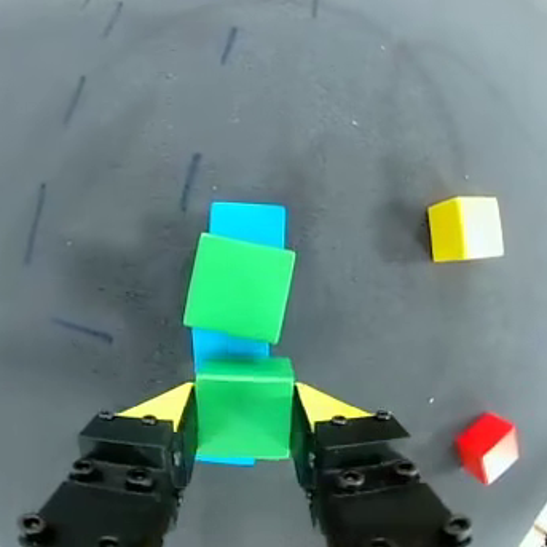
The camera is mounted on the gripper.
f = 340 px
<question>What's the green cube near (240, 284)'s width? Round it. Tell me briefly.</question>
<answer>Around 3 centimeters, I'd say.</answer>
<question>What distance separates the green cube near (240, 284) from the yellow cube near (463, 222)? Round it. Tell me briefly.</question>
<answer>About 11 centimeters apart.</answer>
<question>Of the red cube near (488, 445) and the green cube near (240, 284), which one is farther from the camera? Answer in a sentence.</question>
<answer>The red cube is further away.</answer>
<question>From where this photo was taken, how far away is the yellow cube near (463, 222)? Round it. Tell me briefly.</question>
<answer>About 14 centimeters from the camera.</answer>
